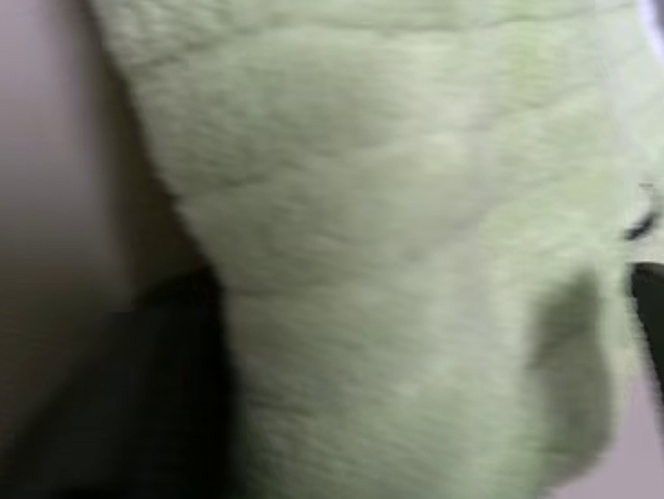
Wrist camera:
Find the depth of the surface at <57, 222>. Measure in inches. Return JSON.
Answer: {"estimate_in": 3.3}
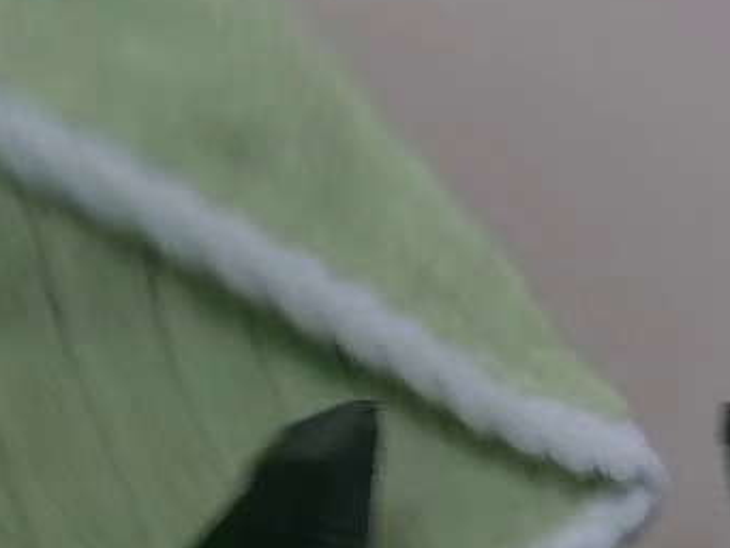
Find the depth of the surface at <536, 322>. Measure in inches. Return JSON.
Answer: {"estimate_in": 4.9}
